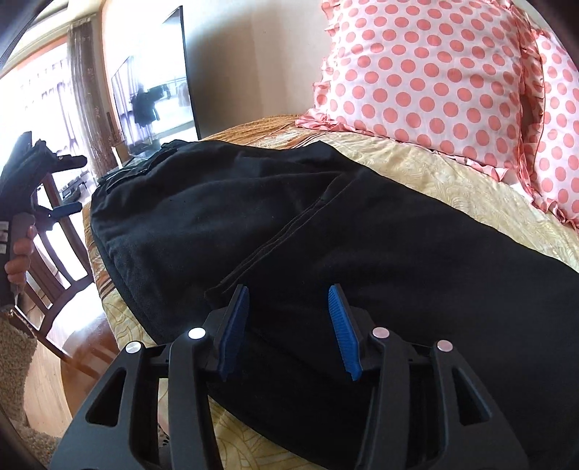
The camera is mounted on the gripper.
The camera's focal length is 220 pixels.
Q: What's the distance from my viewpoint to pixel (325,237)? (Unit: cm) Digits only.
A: 14.3
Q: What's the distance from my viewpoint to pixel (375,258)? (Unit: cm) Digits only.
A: 12.8
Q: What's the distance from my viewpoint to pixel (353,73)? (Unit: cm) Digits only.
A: 34.1
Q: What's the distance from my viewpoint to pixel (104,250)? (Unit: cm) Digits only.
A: 16.8
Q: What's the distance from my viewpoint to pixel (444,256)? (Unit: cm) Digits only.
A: 12.4
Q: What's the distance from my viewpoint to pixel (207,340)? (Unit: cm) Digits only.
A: 6.8
